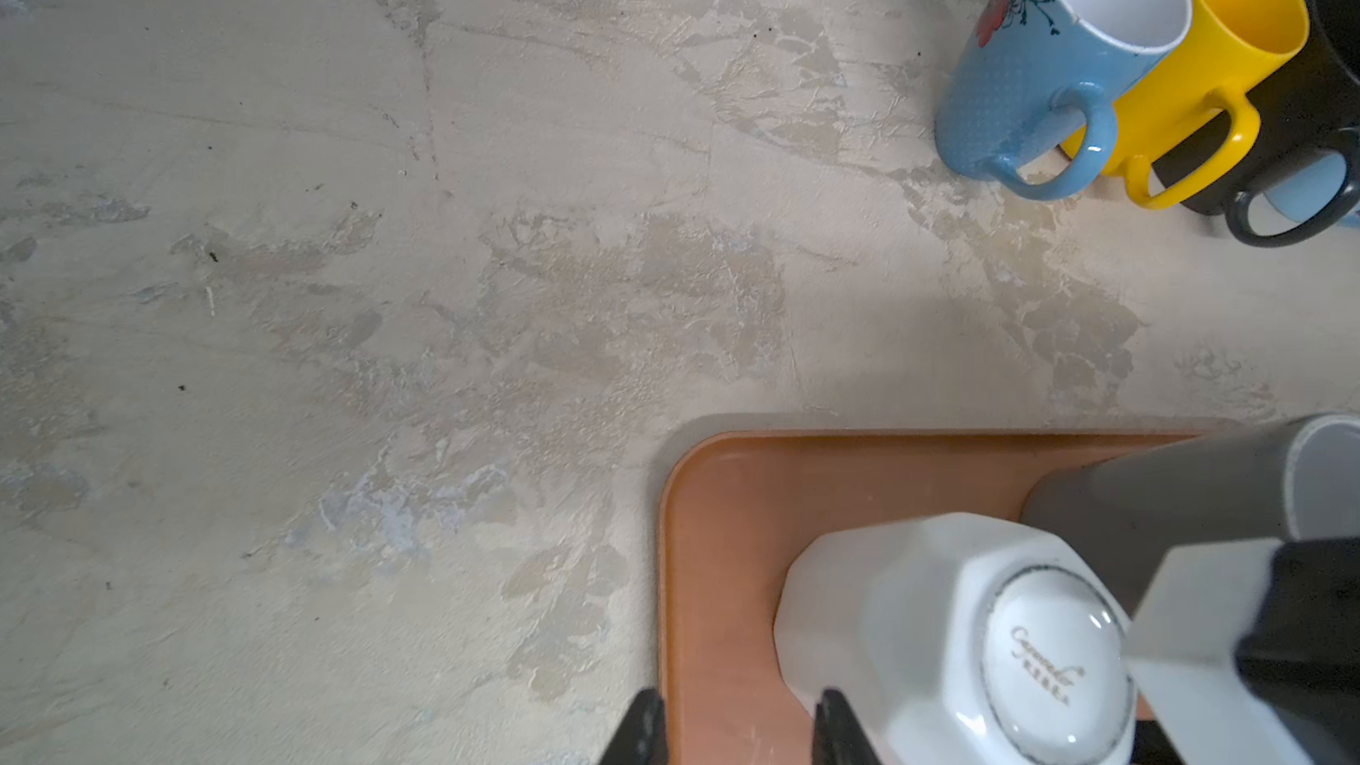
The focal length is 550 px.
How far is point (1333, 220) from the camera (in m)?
0.31
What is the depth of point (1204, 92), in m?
0.29
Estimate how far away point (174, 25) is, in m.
0.25
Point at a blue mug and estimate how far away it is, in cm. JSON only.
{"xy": [1054, 14], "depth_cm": 23.5}
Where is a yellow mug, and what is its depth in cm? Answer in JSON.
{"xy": [1251, 20], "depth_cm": 30.2}
